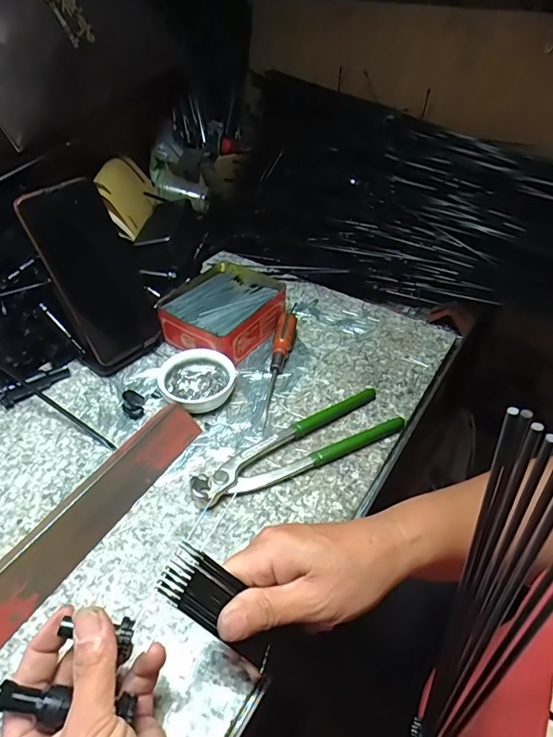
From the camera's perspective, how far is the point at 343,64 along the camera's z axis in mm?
752

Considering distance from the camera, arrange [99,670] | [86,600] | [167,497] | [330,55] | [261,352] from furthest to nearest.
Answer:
[330,55] → [261,352] → [167,497] → [86,600] → [99,670]

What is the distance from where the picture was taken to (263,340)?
51.5cm

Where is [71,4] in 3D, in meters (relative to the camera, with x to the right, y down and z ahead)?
(-0.234, -0.416, 0.514)

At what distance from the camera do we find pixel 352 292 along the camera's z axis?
609mm

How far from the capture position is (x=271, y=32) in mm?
832

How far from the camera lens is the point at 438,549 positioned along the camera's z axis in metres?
0.286

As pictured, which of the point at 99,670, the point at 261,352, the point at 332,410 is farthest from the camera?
the point at 261,352

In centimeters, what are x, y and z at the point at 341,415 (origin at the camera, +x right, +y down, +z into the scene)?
(6.3, 4.6, 43.4)

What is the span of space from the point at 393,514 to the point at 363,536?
1.38 inches

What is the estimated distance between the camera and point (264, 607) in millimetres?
251

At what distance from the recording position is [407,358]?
0.502m

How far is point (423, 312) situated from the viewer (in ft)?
1.993

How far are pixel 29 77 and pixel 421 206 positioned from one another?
49.4 cm

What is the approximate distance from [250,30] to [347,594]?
91.1 centimetres

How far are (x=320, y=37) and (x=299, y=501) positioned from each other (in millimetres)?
778

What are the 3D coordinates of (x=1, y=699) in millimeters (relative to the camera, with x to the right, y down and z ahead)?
(-132, 159, 216)

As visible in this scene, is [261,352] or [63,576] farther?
[261,352]

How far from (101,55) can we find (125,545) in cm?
57.7

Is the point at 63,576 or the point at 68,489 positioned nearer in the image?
the point at 63,576

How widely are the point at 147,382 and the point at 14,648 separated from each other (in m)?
0.245

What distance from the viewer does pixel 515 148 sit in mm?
643
